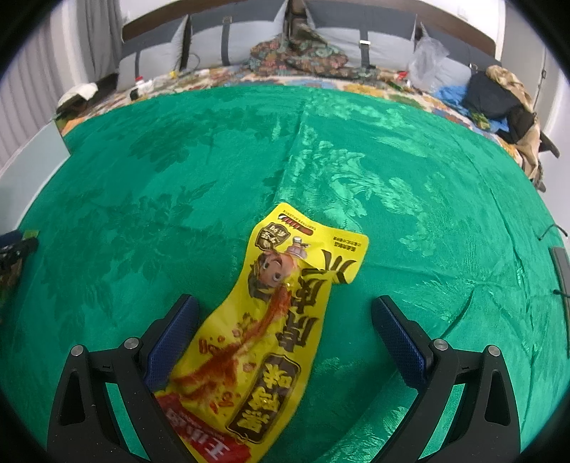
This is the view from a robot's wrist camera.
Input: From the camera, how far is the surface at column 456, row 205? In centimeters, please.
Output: Close to 15.7 centimeters.
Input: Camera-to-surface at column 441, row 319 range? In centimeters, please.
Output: Depth: 10.1 centimeters.
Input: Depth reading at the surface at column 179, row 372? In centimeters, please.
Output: It's 8.9 centimeters away.
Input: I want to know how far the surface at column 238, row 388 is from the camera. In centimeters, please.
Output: Depth: 8.4 centimeters.
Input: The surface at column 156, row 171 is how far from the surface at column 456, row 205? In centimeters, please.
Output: I get 29.4 centimeters.
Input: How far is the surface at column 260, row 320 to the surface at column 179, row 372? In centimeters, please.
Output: Estimated: 5.3 centimeters.
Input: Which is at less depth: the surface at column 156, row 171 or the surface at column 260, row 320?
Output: The surface at column 260, row 320, I think.
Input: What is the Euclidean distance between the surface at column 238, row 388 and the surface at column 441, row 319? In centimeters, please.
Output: Somewhere around 11.9 centimeters.
